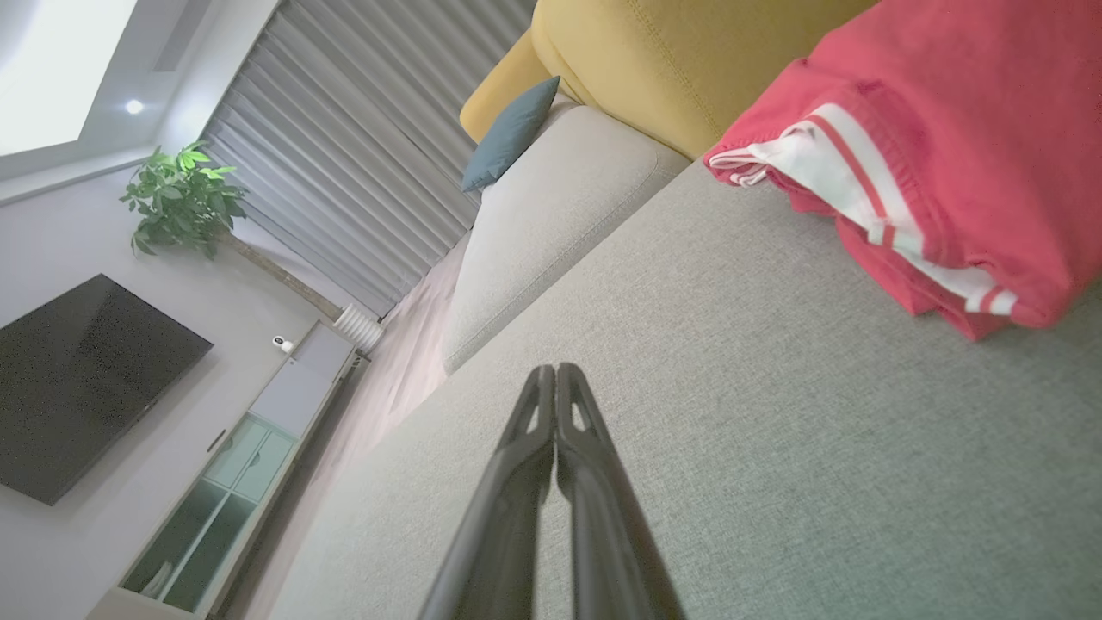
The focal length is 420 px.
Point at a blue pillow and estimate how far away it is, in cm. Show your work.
Pixel: (510, 136)
Edge pixels: (474, 189), (547, 79)
Size in the image = √((547 − 474)² + (189 − 79)²) = 132 px
Real size ≈ 52.6 cm
Depth = focal length × real size / size in the image = 420 × 52.6 / 132 = 167.4 cm
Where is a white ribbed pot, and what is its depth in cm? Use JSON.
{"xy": [357, 325], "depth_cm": 357.3}
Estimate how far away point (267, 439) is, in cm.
233.6
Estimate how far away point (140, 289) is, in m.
2.629
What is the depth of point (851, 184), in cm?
17.1
